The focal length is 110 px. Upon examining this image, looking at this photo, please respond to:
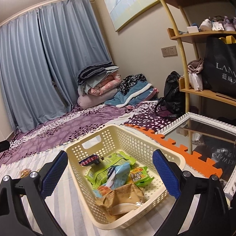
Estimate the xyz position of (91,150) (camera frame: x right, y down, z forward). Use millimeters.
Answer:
(-90, 110, 365)

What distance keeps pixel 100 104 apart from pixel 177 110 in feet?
3.29

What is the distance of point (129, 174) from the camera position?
10.41 inches

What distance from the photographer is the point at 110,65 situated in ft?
4.40

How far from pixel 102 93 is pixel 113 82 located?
20.1 centimetres

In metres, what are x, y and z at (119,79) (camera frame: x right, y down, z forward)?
(0.029, -0.500, 1.394)

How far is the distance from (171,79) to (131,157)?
70.2 centimetres

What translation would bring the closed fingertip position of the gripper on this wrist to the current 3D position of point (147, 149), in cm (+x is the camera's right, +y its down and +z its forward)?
(8.1, 3.9, 13.7)

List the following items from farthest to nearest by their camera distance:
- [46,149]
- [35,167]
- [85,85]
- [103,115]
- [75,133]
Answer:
[85,85] → [103,115] → [75,133] → [46,149] → [35,167]

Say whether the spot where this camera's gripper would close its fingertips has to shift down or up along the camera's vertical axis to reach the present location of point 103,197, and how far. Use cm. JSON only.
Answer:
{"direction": "down", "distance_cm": 10.8}

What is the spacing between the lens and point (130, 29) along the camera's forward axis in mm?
1040

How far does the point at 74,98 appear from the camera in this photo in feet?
5.27

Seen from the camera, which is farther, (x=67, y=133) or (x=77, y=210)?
(x=67, y=133)

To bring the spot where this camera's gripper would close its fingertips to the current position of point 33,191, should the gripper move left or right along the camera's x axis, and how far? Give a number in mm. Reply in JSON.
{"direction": "left", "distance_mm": 45}

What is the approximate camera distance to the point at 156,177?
0.851 ft

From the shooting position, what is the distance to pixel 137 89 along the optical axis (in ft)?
3.98

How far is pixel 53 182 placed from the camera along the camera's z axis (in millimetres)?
70

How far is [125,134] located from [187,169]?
0.22 metres

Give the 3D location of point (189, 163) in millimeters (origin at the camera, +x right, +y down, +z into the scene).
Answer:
(212, 131, 260)

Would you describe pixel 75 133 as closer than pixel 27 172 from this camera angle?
No

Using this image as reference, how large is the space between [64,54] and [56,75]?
376 millimetres

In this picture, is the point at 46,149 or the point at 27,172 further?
the point at 46,149

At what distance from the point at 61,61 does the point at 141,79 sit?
3.866ft

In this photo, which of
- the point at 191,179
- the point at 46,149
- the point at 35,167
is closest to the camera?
the point at 191,179

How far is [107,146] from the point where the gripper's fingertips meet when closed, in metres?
0.28

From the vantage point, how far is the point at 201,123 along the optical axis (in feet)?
1.41

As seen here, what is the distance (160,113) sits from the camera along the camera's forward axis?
833 mm
